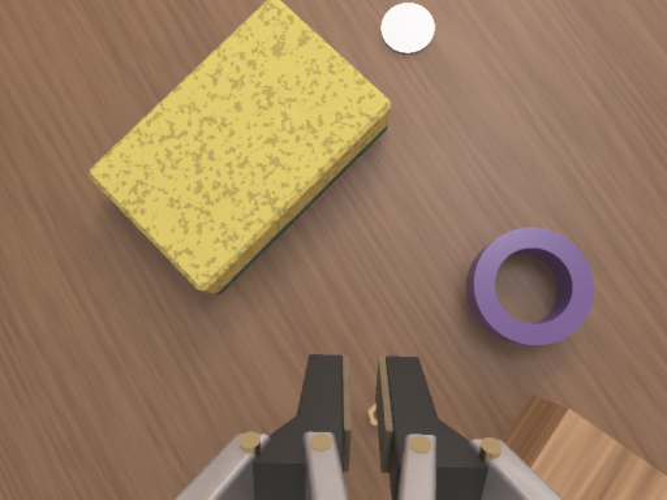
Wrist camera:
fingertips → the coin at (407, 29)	0.189 m
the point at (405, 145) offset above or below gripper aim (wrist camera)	0.014 m up
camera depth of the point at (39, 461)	0.261 m
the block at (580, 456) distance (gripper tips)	0.102 m
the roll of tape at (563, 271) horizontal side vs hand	Right
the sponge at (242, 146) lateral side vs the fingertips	Left
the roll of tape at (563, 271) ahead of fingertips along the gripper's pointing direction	0.093 m
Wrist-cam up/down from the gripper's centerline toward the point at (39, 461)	Down
